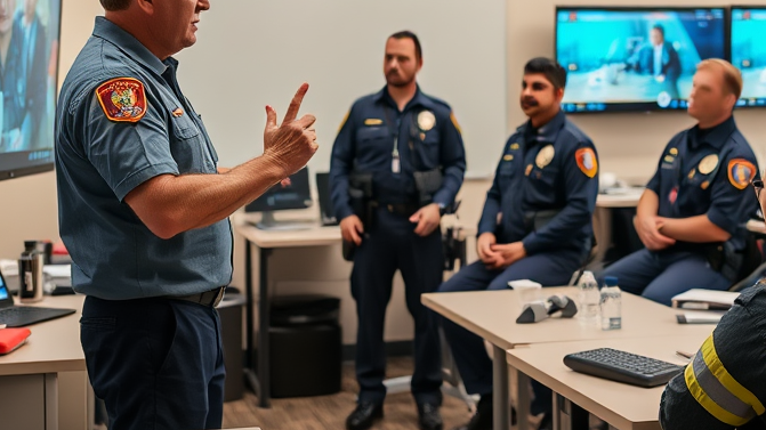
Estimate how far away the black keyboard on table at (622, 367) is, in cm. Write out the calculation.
Edges: (566, 354), (672, 378)
Physical size ≈ 24.8 cm
Size in pixels = √((672 - 566)² + (378 - 354)²) = 109 px
Focal length ≈ 1070 px
Depth = focal length × physical size / size in pixels = 1070 × 24.8 / 109 = 243.4 cm
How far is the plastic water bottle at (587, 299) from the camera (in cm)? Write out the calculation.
Edges: (588, 270), (589, 327)
Physical size ≈ 16.8 cm
Size in pixels = √((589 - 588)² + (327 - 270)²) = 57 px
Depth = focal length × physical size / size in pixels = 1070 × 16.8 / 57 = 315.4 cm
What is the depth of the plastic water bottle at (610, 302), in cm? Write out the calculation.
Edges: (610, 275), (610, 330)
Physical size ≈ 15.2 cm
Size in pixels = 330 - 275 = 55 px
Depth = focal length × physical size / size in pixels = 1070 × 15.2 / 55 = 295.7 cm
